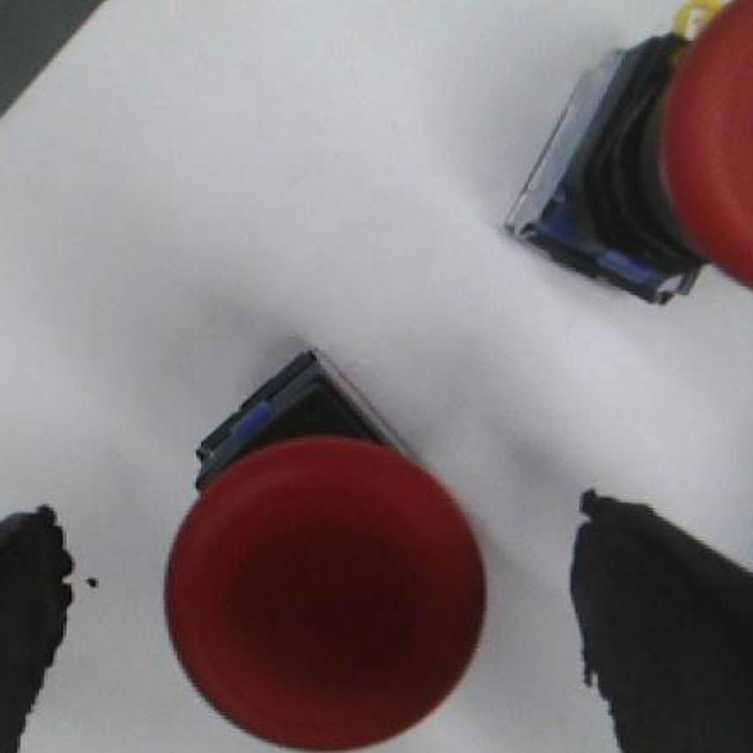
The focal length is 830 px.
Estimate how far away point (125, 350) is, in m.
0.17
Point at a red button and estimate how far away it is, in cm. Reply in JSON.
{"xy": [326, 583], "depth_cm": 9.8}
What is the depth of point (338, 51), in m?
0.16
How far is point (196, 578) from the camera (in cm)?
9.8
